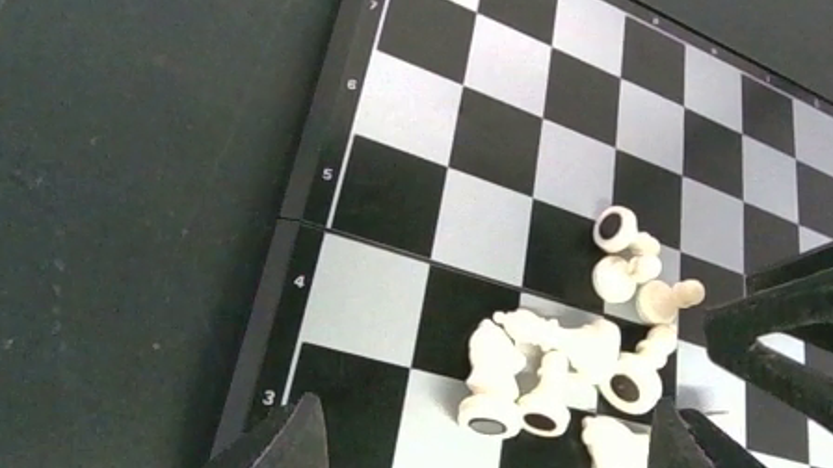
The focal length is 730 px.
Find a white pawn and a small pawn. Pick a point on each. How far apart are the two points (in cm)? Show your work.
White pawn: at (489, 411), depth ≈ 19.5 cm
Small pawn: at (618, 450), depth ≈ 21.7 cm
Offset in the image plane ≈ 4.2 cm
Depth offset = 21.7 - 19.5 = 2.2 cm
Straight-line distance = √(offset in the image plane² + depth offset²) = √(4.2² + 2.2²) = 4.7 cm
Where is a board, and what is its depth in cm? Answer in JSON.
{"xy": [502, 97], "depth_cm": 25.2}
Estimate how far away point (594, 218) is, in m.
0.253
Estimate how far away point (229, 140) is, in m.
0.218
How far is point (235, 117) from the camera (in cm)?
22.2
